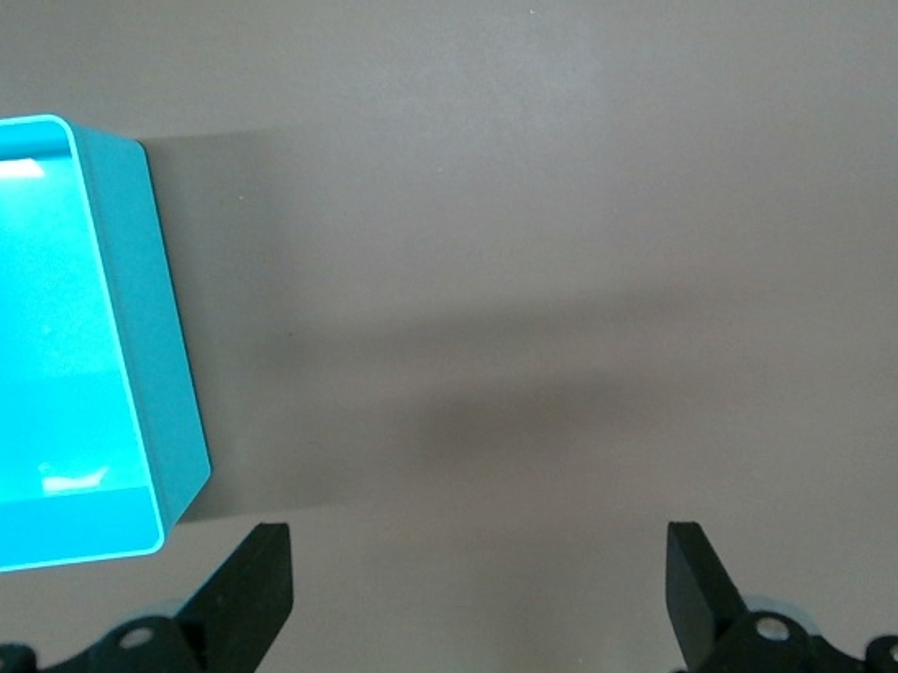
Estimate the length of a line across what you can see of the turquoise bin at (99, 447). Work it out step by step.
Actual span ≈ 32.4 cm
Edges: (100, 132), (100, 558)
Span in the image = 558 − 132 = 426 px
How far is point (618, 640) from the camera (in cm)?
61.4
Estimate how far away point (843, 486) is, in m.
0.59
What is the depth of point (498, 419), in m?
0.57
